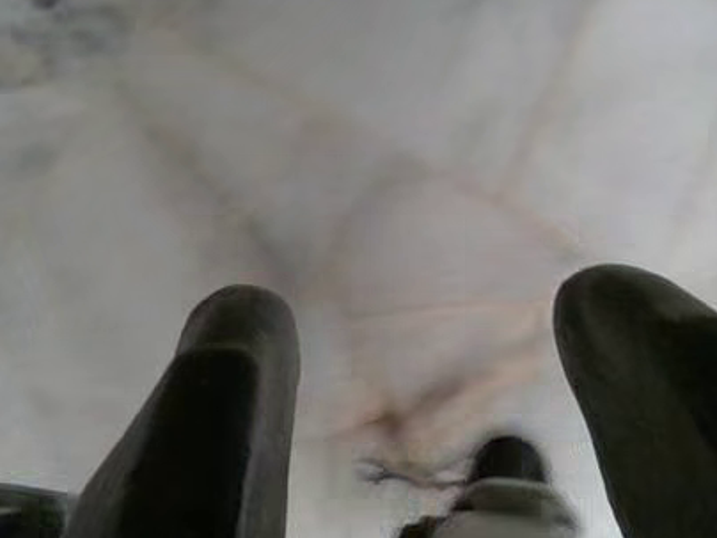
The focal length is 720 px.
**When you look at this photo, can you tell me which of the two, pixel (x=460, y=64) or pixel (x=55, y=32), is positioned farther away from the camera that took it?
A) pixel (x=460, y=64)
B) pixel (x=55, y=32)**
B)

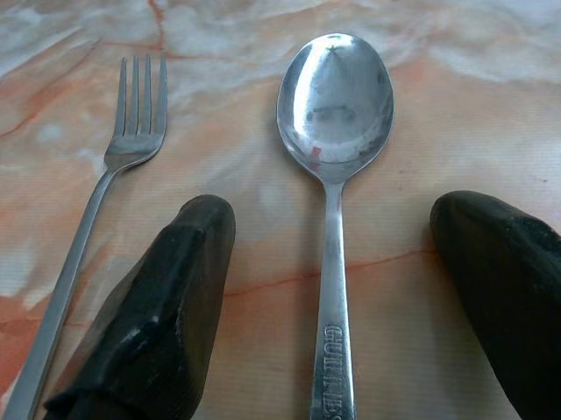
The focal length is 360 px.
**When you look at this photo, can you tell me which of the two, pixel (x=166, y=129) or pixel (x=244, y=191), is positioned farther away from the camera that took it?
A) pixel (x=166, y=129)
B) pixel (x=244, y=191)**
A)

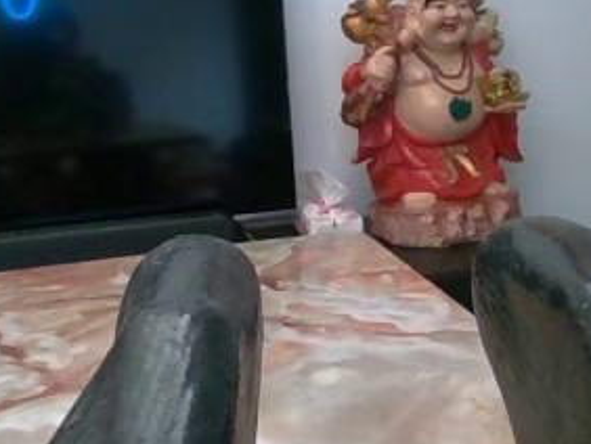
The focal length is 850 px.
**When you look at this photo, can you tell me which of the two, pixel (x=499, y=218) or pixel (x=70, y=348), is positioned farther away from the camera that took it?
A) pixel (x=70, y=348)
B) pixel (x=499, y=218)**
B)

